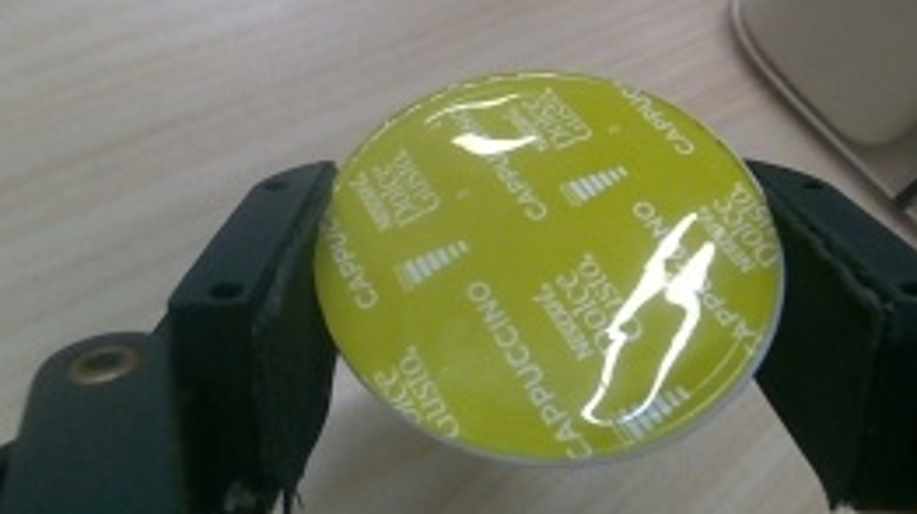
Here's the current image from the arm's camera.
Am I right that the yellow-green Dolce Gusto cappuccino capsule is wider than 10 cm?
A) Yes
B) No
B

